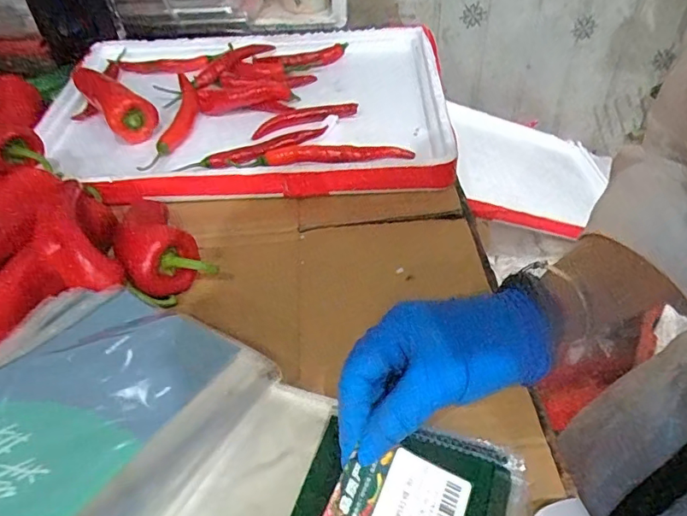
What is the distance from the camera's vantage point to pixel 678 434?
1.321 ft

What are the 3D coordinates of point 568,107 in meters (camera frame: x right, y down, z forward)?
(0.469, -0.314, 1.048)

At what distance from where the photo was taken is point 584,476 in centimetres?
52.4

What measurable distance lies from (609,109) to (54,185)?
105.2 cm

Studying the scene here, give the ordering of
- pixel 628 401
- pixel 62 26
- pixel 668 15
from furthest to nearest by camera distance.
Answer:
pixel 668 15
pixel 62 26
pixel 628 401

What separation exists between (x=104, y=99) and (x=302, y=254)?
272 millimetres

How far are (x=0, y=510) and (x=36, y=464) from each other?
23mm

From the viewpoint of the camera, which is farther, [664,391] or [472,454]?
[664,391]

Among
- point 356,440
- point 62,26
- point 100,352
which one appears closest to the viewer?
point 356,440

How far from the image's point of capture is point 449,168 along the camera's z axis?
45.4cm

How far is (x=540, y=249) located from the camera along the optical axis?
95.5 cm

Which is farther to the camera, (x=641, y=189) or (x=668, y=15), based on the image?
(x=668, y=15)

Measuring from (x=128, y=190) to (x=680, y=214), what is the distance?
439 millimetres

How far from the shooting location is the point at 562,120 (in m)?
1.064

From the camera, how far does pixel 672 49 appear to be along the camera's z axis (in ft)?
3.177

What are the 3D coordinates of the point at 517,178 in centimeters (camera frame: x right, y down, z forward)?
(31.8, -14.6, 92.0)

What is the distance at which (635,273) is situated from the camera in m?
0.297

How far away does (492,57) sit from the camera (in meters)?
0.997

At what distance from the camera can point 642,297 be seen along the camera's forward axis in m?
0.300

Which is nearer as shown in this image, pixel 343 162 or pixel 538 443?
pixel 538 443

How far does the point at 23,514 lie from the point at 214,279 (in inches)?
8.34

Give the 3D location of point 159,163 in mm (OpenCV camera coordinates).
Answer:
(-182, -93, 496)

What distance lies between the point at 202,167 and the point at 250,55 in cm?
21.5
